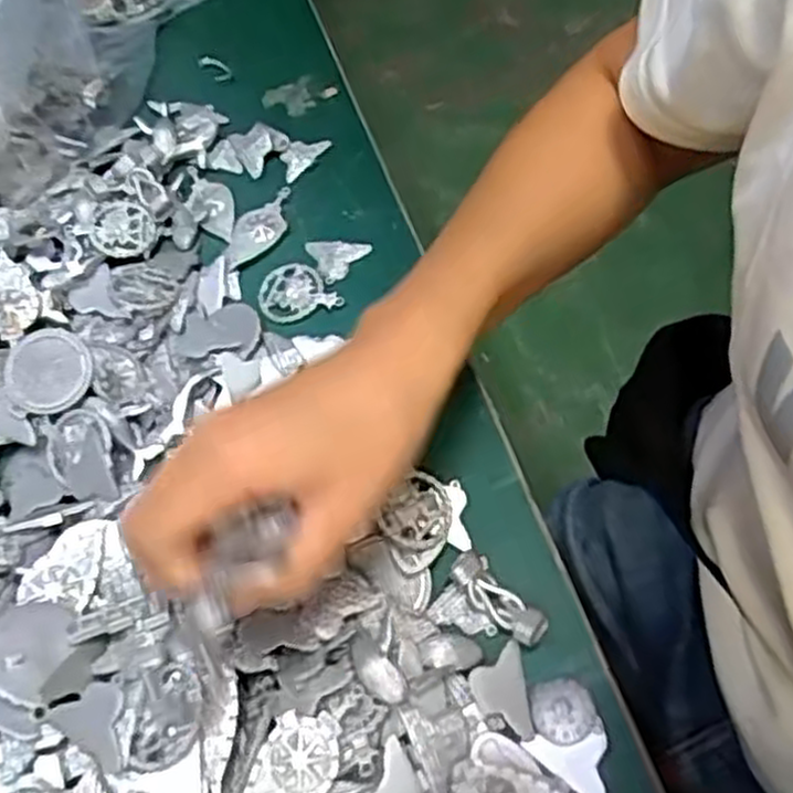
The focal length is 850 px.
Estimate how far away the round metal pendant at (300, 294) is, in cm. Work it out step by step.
Opposite edges: (264, 318), (335, 290)
Actual size ≈ 4.0 cm
Size in pixels = √((335 − 264)² + (318 − 290)²) = 76 px
Depth = focal length × actual size ÷ size in pixels = 850 × 4.0 ÷ 76 = 44.7 cm
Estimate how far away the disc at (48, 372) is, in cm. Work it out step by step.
Opposite edges: (3, 372), (93, 372)
Actual size ≈ 4.4 cm
Size in pixels = 93 − 3 = 90 px
Depth = focal length × actual size ÷ size in pixels = 850 × 4.4 ÷ 90 = 41.6 cm
